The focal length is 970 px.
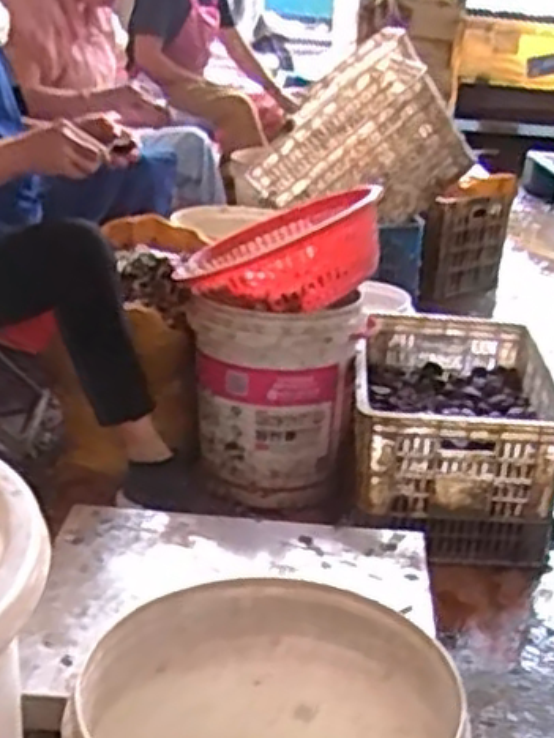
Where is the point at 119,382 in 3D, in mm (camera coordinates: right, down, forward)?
(-262, 27, 1684)

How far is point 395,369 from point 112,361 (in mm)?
624

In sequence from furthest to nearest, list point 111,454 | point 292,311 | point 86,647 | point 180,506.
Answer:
point 111,454
point 292,311
point 180,506
point 86,647

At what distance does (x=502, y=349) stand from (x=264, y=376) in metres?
0.60

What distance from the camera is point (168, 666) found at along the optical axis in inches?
34.03

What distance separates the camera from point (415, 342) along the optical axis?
81.37 inches

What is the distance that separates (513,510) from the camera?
5.254 feet

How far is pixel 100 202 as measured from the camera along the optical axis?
84.17 inches

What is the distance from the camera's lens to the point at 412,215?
270.9cm

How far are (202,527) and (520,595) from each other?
0.55 meters

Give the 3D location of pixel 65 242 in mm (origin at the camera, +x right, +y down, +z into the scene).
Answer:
(-336, -197, 1665)

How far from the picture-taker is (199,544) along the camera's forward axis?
1410mm

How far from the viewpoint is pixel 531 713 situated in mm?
1259

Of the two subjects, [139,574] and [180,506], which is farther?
[180,506]

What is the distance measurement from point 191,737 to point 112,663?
0.601 feet

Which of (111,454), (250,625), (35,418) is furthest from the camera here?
(35,418)

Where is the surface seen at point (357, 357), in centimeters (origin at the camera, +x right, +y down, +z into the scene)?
(14.5, -2.0, 175.3)

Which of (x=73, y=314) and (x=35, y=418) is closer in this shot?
(x=73, y=314)

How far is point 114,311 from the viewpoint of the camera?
1.66 metres

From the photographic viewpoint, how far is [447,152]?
107.52 inches

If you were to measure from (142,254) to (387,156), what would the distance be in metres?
1.15

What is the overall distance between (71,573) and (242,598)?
0.47 metres

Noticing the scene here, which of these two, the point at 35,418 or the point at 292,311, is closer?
the point at 292,311
